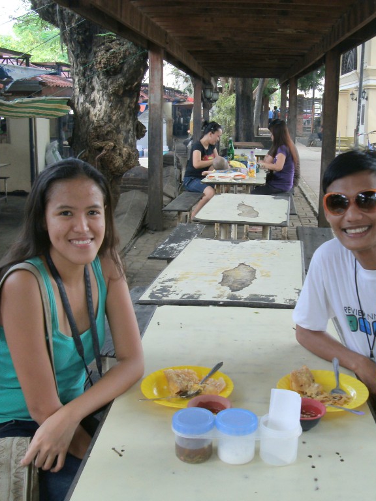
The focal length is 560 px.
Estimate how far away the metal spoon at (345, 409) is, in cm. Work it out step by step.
Opposite edges: (326, 407), (363, 411)
True span across the view ≈ 10.8 cm
Apparent span = √((363 - 326)² + (411 - 407)²) = 37 px
Distance = focal length × true span / apparent span = 560 × 10.8 / 37 = 163.5 cm
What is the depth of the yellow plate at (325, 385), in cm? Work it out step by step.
Opposite edges: (288, 373), (361, 408)
True span across the view ≈ 25.6 cm
Apparent span = √((361 - 288)² + (408 - 373)²) = 81 px
Distance = focal length × true span / apparent span = 560 × 25.6 / 81 = 177.0 cm
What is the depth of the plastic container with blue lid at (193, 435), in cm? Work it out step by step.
Opposite edges: (193, 407), (193, 464)
True span across the view ≈ 13.9 cm
Apparent span = 464 - 407 = 57 px
Distance = focal length × true span / apparent span = 560 × 13.9 / 57 = 136.6 cm
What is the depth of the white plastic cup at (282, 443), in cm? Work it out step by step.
Opposite edges: (267, 413), (268, 465)
True span across the view ≈ 12.5 cm
Apparent span = √((268 - 267)² + (465 - 413)²) = 52 px
Distance = focal length × true span / apparent span = 560 × 12.5 / 52 = 134.6 cm
